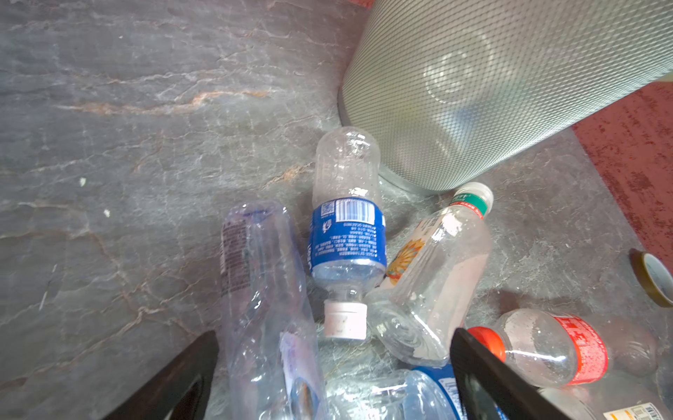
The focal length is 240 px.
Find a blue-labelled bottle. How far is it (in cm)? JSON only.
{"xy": [347, 244], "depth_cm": 16.6}
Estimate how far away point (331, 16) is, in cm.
38.1
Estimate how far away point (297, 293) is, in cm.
15.2
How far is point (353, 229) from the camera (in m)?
0.171
